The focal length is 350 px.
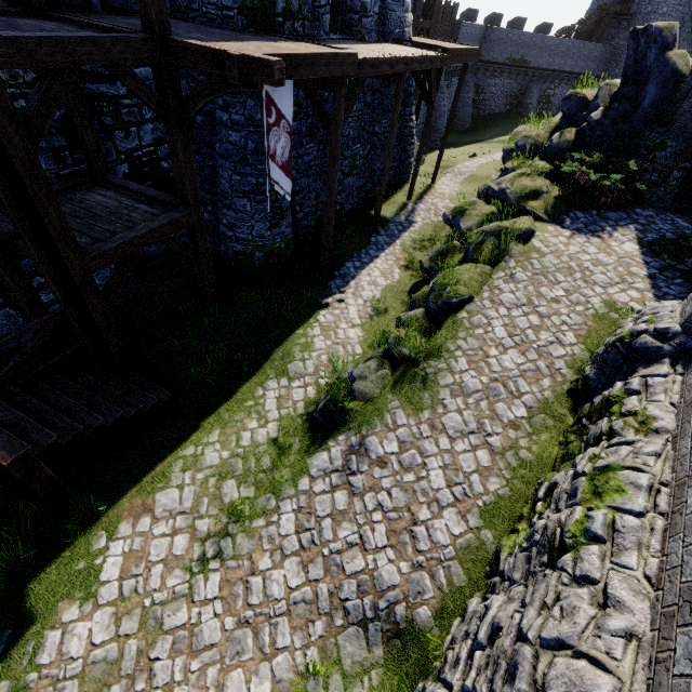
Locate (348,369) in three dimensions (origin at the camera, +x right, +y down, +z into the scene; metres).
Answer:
(0.06, 0.52, 7.79)

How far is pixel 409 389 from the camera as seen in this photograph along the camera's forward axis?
24.7 ft

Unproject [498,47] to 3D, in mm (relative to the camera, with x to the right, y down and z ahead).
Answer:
(15407, -30107, 34844)

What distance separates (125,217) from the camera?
304 inches

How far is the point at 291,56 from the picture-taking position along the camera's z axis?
21.6 ft

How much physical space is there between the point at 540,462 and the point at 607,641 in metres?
3.68

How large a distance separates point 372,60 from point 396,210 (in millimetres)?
7767

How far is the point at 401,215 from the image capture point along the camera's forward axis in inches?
640

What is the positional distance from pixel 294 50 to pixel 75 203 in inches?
234

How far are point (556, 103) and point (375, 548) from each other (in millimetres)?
53216

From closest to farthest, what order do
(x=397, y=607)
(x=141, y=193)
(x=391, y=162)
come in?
(x=397, y=607), (x=141, y=193), (x=391, y=162)

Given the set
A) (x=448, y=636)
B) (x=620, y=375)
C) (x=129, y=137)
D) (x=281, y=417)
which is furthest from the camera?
(x=129, y=137)

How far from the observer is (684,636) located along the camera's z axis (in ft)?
8.57

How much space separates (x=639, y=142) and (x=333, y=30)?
1198 centimetres

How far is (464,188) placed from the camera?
1930 cm

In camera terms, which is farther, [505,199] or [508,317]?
[505,199]

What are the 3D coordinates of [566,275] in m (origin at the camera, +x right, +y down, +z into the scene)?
(6.12, -1.97, 9.62)

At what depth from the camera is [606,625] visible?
9.93 ft

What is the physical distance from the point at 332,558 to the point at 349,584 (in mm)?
458

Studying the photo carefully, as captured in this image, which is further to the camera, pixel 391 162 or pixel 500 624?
pixel 391 162

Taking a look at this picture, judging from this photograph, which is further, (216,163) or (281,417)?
(216,163)

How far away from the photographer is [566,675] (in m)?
2.87

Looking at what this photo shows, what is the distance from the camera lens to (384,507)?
6.21 meters
